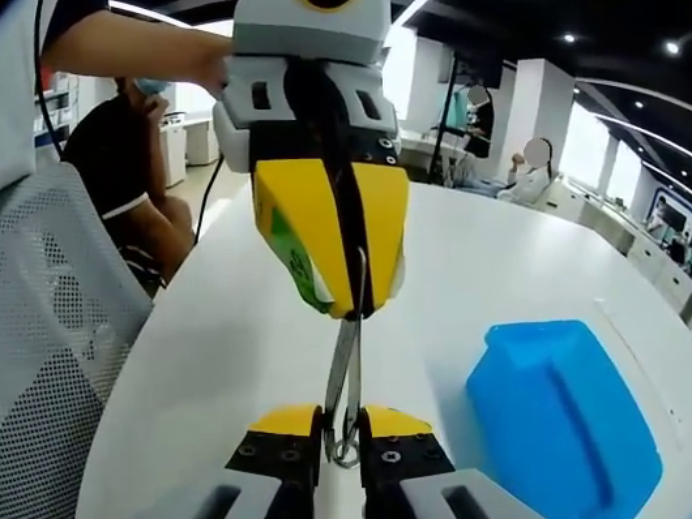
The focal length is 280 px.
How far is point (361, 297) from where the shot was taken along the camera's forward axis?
0.073m

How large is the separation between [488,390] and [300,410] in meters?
0.123

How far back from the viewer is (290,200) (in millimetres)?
73

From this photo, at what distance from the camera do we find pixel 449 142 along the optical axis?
1.967 m

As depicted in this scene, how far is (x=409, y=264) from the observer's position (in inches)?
12.33

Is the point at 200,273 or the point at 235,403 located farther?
the point at 200,273

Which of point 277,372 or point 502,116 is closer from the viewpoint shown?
point 277,372

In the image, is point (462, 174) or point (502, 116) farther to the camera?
point (502, 116)

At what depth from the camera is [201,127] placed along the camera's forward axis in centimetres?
317.0

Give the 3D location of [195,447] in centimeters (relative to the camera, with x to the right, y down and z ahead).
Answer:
(-8.5, 10.4, 11.1)

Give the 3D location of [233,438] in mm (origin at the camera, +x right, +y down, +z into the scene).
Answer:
(-64, 100, 122)

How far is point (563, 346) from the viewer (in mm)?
177

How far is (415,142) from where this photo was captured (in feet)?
6.325

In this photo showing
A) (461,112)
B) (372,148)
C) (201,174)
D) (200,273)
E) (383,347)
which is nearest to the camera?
(372,148)

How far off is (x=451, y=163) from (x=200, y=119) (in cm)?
339.8

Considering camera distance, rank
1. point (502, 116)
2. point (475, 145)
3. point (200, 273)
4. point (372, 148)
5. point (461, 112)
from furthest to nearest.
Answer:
point (502, 116)
point (475, 145)
point (461, 112)
point (200, 273)
point (372, 148)

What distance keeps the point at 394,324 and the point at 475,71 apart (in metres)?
1.867

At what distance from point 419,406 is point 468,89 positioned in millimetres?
1974

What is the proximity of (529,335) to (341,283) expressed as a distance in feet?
0.554

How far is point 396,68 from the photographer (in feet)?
10.562

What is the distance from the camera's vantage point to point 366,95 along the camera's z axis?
111 millimetres

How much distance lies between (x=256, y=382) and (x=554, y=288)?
394mm

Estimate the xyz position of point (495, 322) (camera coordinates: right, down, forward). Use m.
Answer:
(0.148, 0.060, 0.239)
